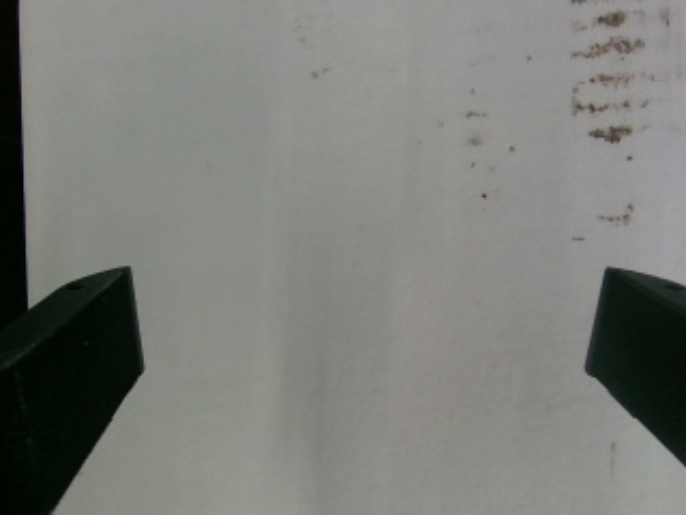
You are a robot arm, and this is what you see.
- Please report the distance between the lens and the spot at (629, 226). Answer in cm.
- 19 cm
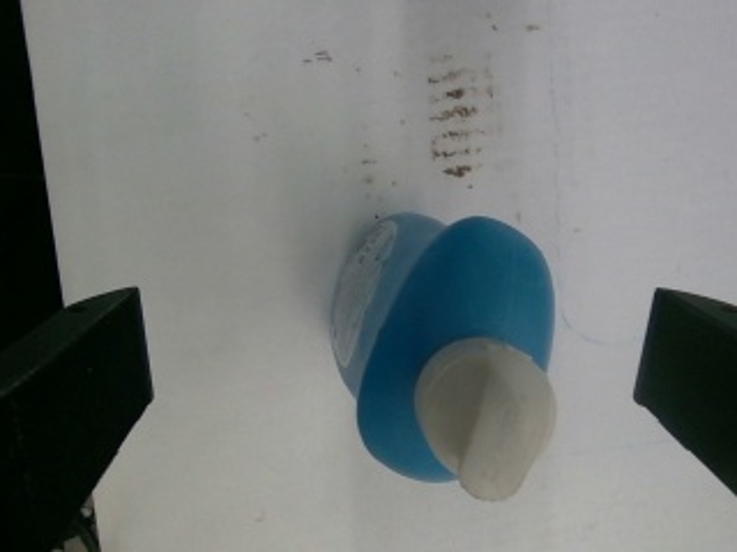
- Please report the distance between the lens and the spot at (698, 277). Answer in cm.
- 33 cm
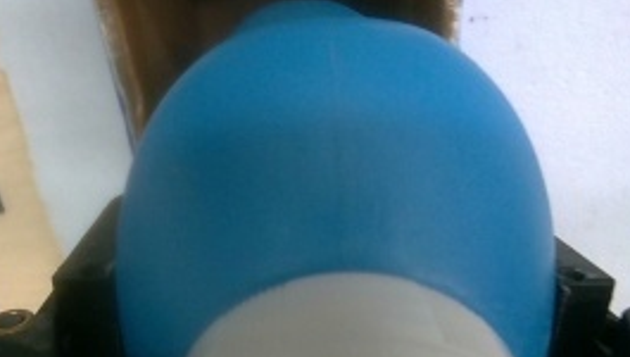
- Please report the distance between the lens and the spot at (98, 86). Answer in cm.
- 31 cm
